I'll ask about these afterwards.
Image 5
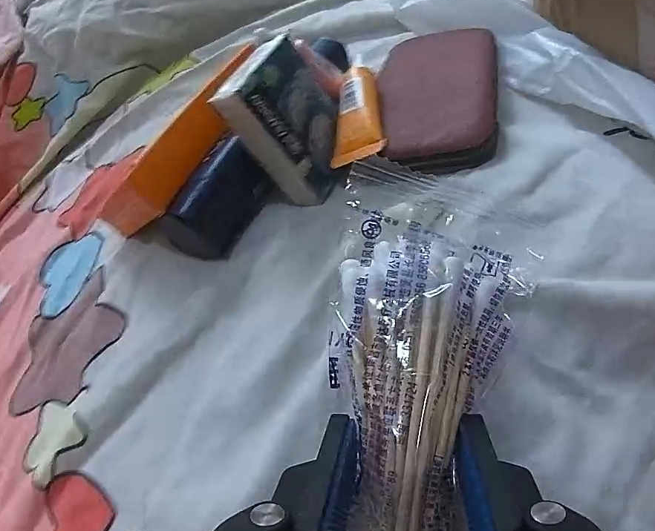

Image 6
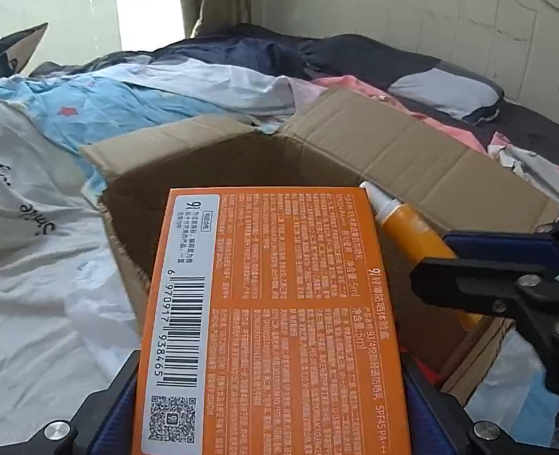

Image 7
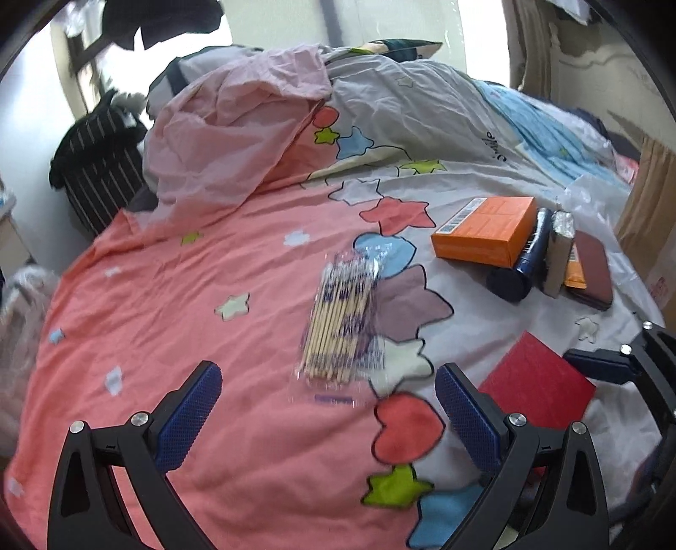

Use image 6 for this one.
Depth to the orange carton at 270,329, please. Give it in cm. About 10.0 cm.
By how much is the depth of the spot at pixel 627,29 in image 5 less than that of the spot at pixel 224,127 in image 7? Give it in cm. 14.9 cm.
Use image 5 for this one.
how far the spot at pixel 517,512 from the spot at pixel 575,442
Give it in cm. About 4.8 cm.
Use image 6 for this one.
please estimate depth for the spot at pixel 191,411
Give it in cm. About 8.5 cm.
